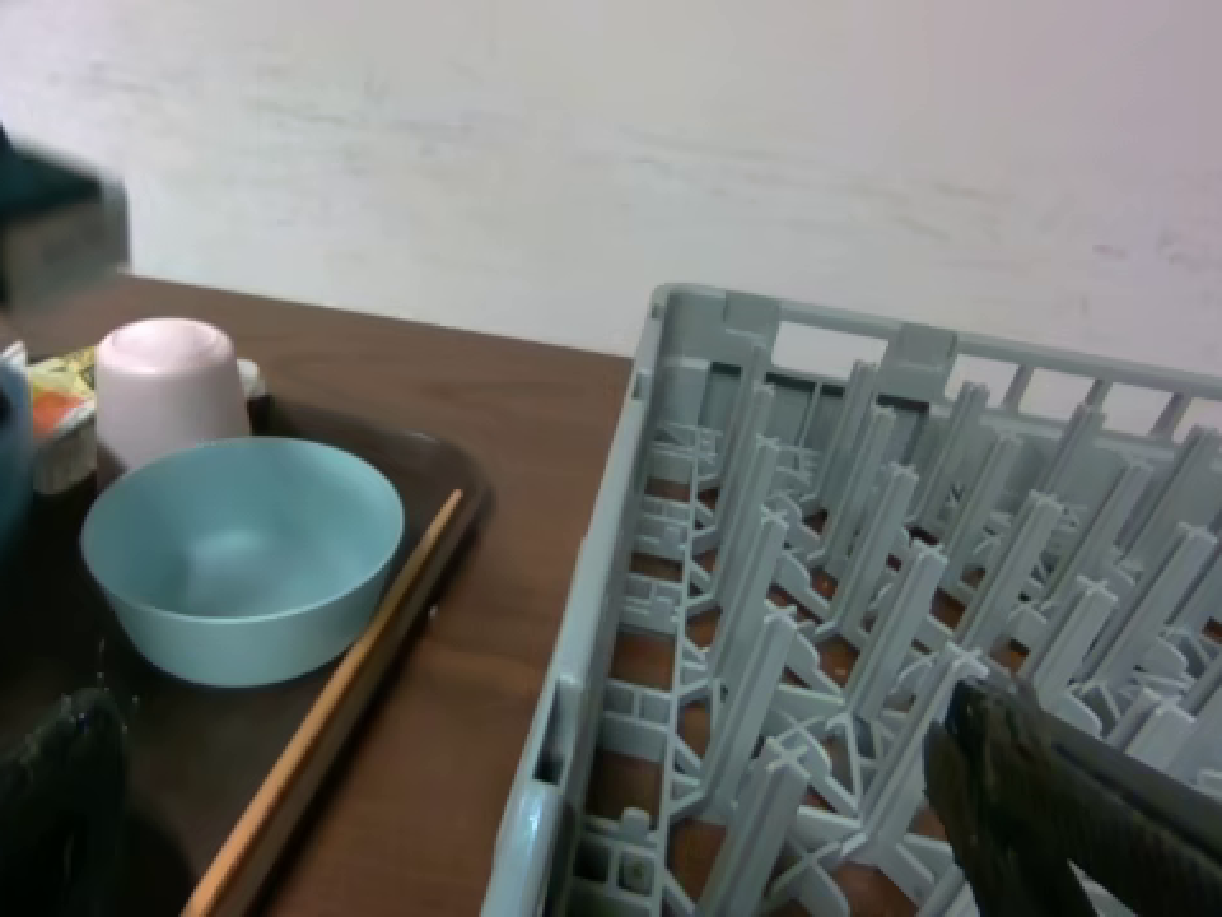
the small bowl seen at <243, 536> width across: 11.1 centimetres
the small bowl seen at <243, 536> camera depth: 37.1 centimetres
closer to viewer the chopstick vs the brown tray: The chopstick
